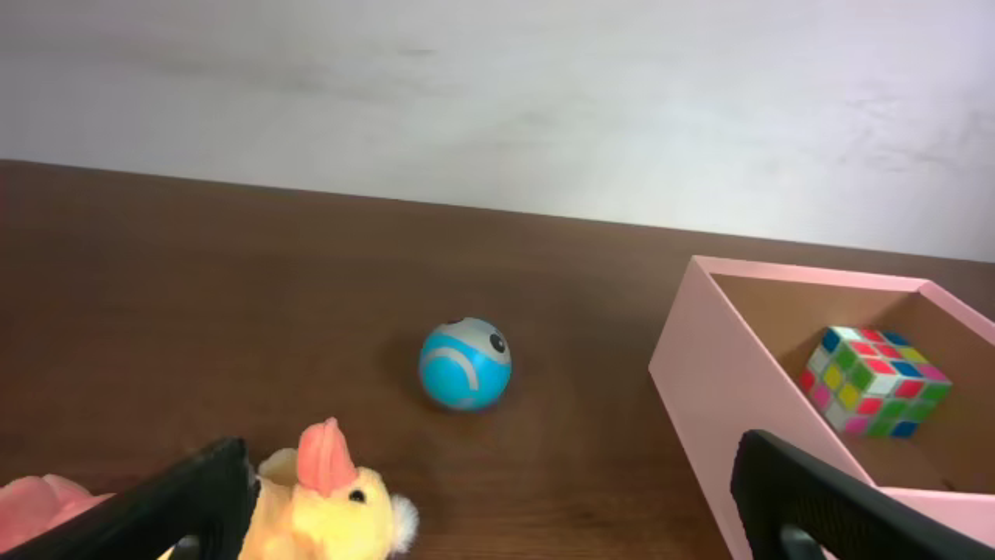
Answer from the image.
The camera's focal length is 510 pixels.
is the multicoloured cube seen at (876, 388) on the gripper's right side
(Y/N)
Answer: Y.
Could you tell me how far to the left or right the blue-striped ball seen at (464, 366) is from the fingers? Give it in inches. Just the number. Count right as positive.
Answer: -0.8
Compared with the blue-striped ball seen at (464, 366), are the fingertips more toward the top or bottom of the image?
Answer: Bottom.
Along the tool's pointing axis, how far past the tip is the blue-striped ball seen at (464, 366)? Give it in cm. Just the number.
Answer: 17.4
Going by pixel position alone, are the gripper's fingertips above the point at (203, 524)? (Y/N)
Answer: Y.
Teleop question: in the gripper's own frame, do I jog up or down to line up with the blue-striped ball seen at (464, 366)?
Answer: down
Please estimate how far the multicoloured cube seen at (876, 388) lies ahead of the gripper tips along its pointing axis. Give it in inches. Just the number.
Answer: 7.9
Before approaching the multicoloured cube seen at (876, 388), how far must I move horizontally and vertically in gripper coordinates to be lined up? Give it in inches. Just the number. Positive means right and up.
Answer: 10.0, -5.5
